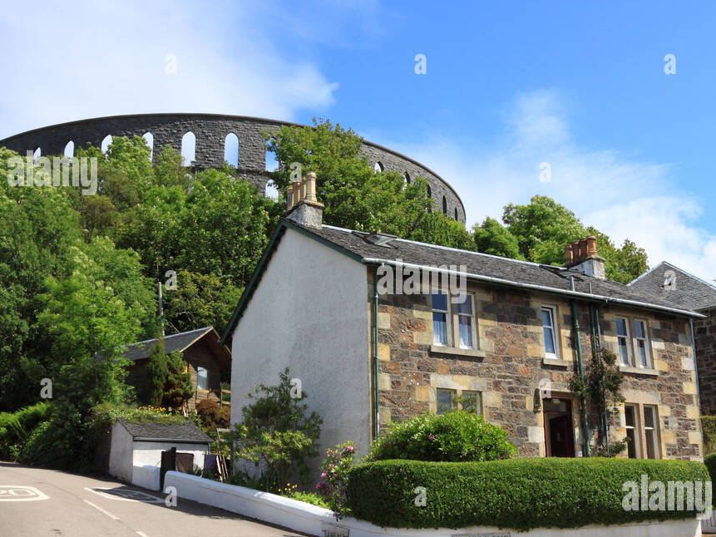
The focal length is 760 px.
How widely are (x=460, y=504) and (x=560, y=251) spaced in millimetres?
35063

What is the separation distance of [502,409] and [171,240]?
36694 millimetres

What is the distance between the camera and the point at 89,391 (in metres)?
34.2

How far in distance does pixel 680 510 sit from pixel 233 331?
15.5 metres

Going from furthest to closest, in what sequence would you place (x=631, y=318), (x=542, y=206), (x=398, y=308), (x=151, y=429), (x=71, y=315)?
(x=542, y=206)
(x=71, y=315)
(x=151, y=429)
(x=631, y=318)
(x=398, y=308)

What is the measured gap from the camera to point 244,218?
164 ft

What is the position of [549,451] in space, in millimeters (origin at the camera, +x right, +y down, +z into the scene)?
(5469, 5242, 21170)

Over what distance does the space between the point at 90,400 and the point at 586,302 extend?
22.0 meters

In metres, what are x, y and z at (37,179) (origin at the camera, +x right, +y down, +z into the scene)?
(-21.55, -5.94, 53.96)

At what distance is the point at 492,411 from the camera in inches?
784

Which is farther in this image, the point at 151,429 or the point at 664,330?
the point at 151,429

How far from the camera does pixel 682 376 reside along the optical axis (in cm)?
2401

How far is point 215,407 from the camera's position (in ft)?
123

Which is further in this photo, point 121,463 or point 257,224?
point 257,224

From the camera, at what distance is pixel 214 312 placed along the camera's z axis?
45.4m

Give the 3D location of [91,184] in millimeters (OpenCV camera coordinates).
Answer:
(-20391, -6414, 61247)

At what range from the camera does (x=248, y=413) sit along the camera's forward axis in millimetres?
20617

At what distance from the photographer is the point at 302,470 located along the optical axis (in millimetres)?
19707

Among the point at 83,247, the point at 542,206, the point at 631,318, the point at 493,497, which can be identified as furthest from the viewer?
the point at 542,206

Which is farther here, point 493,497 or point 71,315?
point 71,315

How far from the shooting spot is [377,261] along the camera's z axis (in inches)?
751

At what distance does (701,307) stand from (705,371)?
2734mm

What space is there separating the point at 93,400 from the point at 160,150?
42497mm
